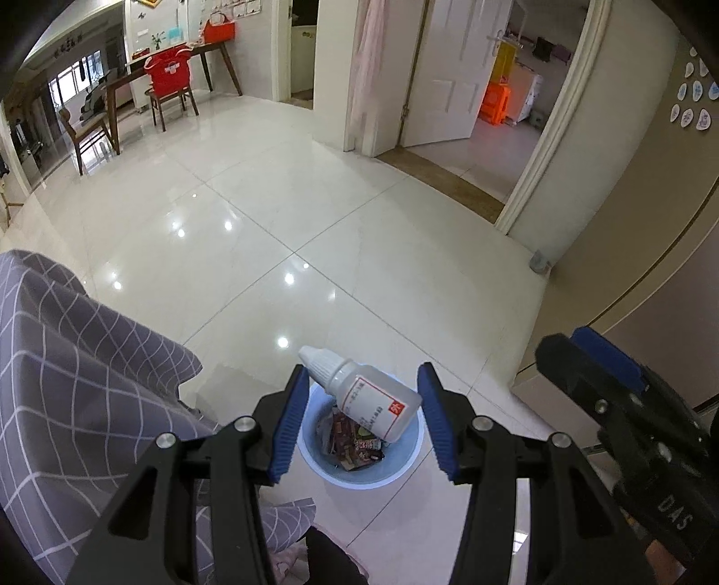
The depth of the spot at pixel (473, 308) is 97.4cm.
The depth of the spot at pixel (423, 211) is 124.3cm.
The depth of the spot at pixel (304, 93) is 206.7cm.
